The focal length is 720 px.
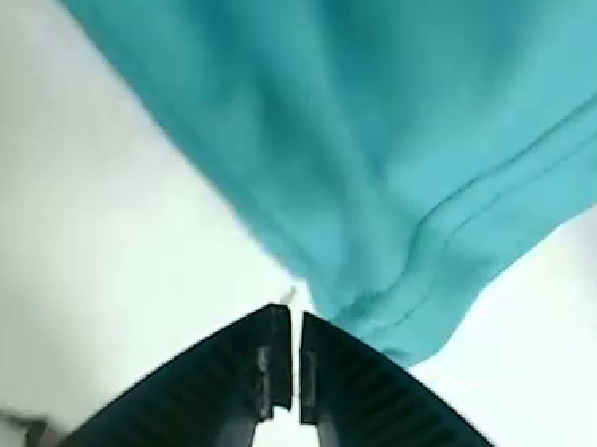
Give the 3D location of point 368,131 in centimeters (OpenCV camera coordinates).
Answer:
(1.6, -2.1, 16.5)

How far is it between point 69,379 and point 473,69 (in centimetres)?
15.9

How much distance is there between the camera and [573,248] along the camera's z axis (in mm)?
177

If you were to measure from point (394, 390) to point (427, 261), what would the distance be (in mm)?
77

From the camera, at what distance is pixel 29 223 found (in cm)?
20.0

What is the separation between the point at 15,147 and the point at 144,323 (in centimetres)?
6.3

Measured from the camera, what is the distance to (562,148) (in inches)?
6.35

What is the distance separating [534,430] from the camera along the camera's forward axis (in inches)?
8.43

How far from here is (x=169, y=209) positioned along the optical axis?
19.0 cm

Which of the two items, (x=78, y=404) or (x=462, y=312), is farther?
(x=78, y=404)

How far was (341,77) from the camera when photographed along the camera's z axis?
0.161 m

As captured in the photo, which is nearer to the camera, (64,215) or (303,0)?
(303,0)

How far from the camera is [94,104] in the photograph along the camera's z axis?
17.5cm

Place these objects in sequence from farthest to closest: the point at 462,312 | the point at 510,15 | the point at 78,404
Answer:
1. the point at 78,404
2. the point at 462,312
3. the point at 510,15

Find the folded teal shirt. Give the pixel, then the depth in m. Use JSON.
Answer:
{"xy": [408, 54], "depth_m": 0.155}

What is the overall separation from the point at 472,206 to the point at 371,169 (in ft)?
0.084

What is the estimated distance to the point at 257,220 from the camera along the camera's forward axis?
0.184 metres

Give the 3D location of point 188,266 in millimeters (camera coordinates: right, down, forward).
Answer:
(-30, 12, 199)
